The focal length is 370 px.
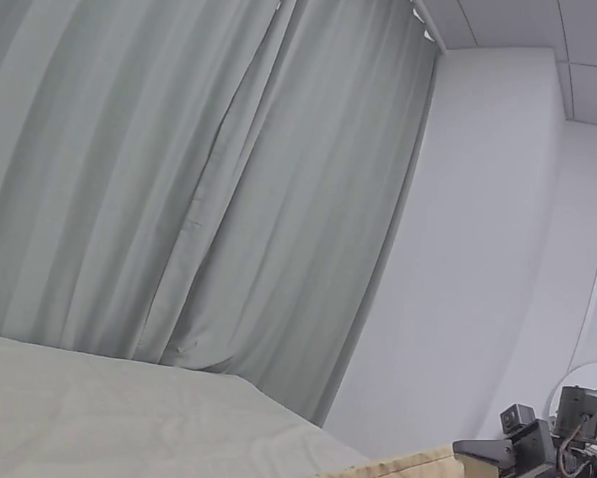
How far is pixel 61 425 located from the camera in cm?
52.6

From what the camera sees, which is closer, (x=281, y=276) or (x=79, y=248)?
(x=79, y=248)

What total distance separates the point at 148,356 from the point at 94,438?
0.77m

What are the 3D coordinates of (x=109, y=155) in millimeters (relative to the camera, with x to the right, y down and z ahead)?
(-569, -291, 1101)

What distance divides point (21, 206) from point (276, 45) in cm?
115.1

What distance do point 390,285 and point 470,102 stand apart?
1341mm

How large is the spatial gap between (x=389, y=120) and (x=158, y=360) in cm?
183.9

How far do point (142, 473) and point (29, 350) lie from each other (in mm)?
628

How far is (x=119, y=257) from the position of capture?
1186mm

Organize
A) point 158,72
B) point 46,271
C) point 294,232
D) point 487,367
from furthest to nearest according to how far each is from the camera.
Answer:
point 487,367
point 294,232
point 158,72
point 46,271

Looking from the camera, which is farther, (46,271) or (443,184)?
(443,184)

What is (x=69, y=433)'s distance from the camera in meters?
0.51

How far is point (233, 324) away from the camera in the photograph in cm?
156.4

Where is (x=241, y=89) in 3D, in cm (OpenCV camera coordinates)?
(-19.5, -58.2, 146.4)

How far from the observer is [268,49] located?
4.957 ft

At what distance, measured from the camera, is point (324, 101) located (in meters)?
1.82

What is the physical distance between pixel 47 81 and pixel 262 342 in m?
1.39

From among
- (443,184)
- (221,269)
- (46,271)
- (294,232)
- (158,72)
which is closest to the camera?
(46,271)

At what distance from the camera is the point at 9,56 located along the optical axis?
32.24 inches

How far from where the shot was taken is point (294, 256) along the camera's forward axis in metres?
1.83

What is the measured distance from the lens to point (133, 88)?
3.740 ft

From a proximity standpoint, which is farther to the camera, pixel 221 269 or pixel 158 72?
pixel 221 269

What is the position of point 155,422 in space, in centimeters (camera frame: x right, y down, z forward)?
(-31.9, 41.6, 74.0)
